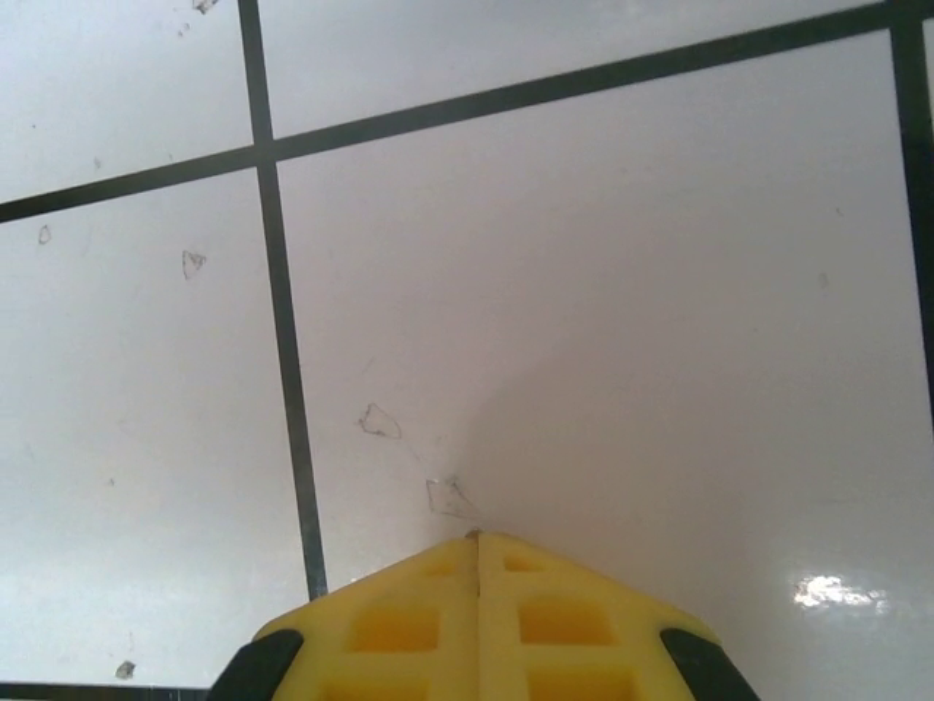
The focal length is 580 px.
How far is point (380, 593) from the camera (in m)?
0.072
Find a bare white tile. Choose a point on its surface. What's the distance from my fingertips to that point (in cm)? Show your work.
Where the fingertips would meet: at (479, 569), depth ≈ 9.3 cm
Bare white tile: at (623, 310), depth ≈ 8.9 cm
Forward = object depth − fingertip depth = 8.9 − 9.3 = -0.4 cm
Right of the fingertips ≈ 2.2 cm
Down from the fingertips ≈ -4.2 cm
Distance = √(forward² + right² + down²) = √((-0.4)² + 2.2² + (-4.2)²) = 4.8 cm
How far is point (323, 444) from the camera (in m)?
0.102
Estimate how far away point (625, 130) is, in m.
0.088
